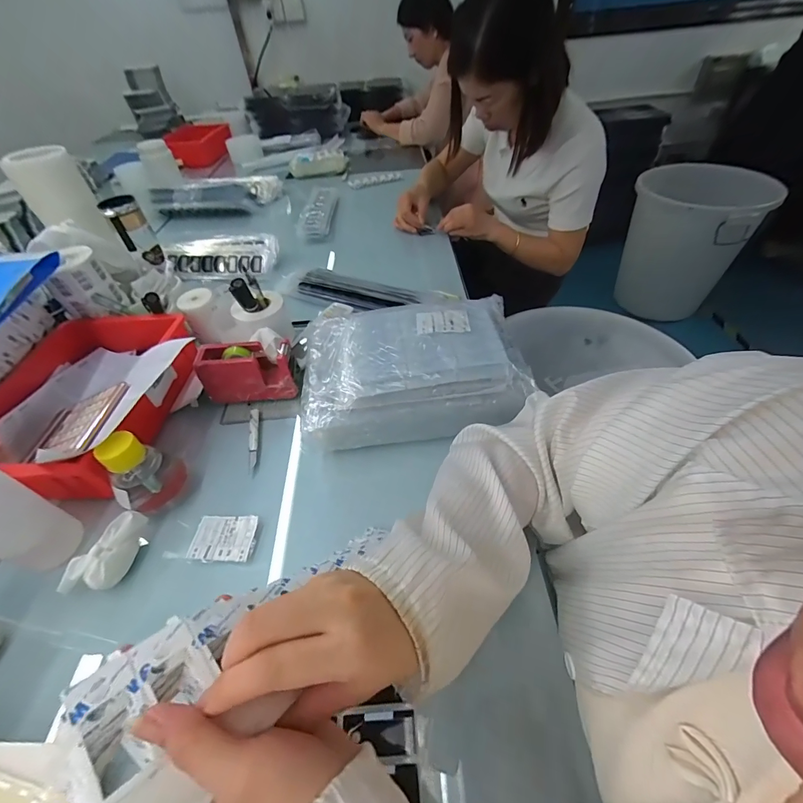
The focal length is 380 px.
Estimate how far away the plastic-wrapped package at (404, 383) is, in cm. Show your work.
Opposite edges: (301, 407), (534, 381)
True size across the line of sight ≈ 32.2 cm
Size in pixels = √((534 - 301)² + (407 - 381)²) = 234 px
Distance = focal length × true size / size in pixels = 380 × 32.2 / 234 = 52.3 cm
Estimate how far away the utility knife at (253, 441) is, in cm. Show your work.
Opposite edges: (254, 407), (252, 475)
True size across the line of sight ≈ 9.3 cm
Size in pixels = √((254 - 252)² + (475 - 407)²) = 68 px
Distance = focal length × true size / size in pixels = 380 × 9.3 / 68 = 52.0 cm
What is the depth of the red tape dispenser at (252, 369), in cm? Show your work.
Opposite edges: (194, 371), (294, 363)
True size across the line of sight ≈ 14.7 cm
Size in pixels = √((294 - 194)² + (371 - 363)²) = 100 px
Distance = focal length × true size / size in pixels = 380 × 14.7 / 100 = 55.9 cm
